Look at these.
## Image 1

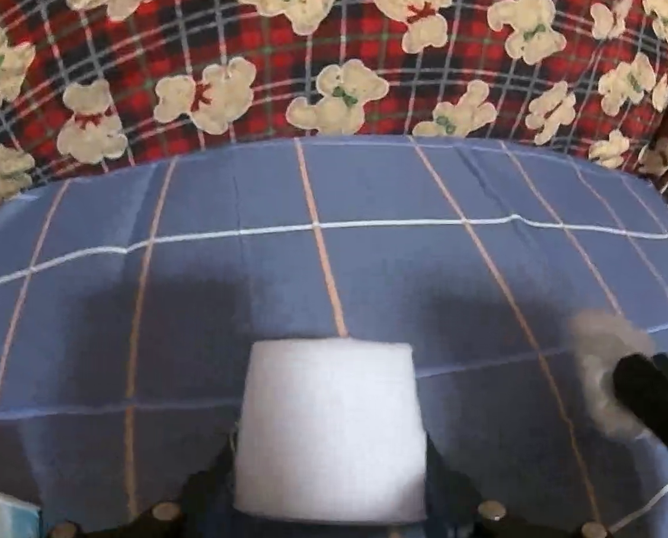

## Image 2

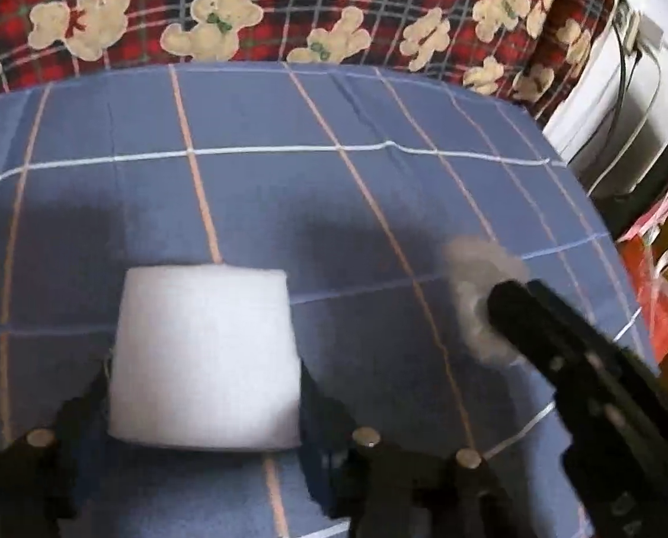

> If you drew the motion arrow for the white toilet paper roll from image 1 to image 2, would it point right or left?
Left.
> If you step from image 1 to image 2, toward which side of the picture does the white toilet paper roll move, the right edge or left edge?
Left edge.
